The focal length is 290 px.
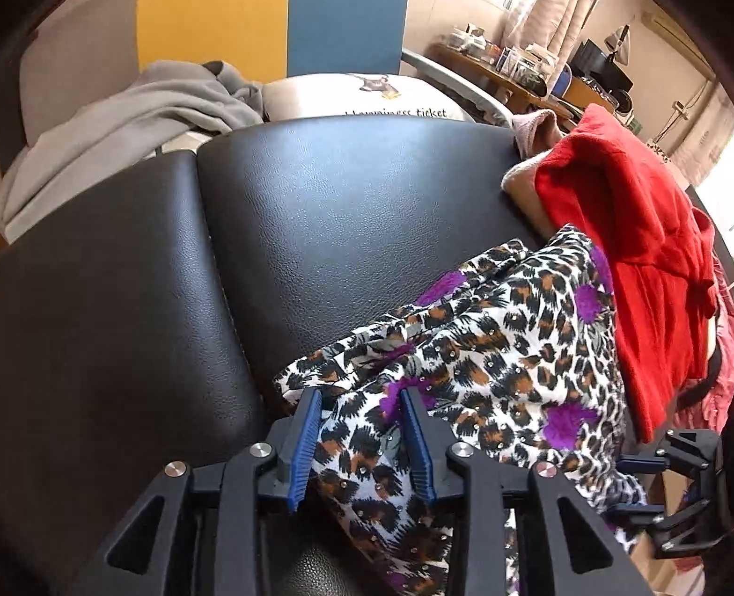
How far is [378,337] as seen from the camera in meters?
0.13

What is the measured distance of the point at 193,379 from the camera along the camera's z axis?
5.12 inches

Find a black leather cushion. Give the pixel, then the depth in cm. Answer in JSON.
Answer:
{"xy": [341, 202], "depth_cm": 21.2}

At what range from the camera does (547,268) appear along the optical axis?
144 millimetres

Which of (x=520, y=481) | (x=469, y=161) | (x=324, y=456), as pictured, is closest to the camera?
(x=520, y=481)

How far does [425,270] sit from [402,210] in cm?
5.8

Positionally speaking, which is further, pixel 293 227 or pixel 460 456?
pixel 293 227

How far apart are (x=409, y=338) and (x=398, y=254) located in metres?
0.08

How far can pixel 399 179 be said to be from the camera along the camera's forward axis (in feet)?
0.80

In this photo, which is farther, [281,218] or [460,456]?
[281,218]

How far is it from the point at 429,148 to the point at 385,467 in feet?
1.00

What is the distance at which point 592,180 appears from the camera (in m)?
0.23

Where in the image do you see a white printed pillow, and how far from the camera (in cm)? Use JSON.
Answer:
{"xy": [364, 95], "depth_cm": 52.0}

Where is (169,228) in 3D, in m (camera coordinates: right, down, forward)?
(-0.144, -0.053, 0.171)

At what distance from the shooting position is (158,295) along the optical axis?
14.8cm

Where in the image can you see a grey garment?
(106, 128)

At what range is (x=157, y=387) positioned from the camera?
0.12 metres

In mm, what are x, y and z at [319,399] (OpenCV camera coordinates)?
(-18, 40, 107)

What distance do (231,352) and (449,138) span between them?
33.7 cm

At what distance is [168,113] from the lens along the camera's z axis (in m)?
0.34

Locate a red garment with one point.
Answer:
(645,253)
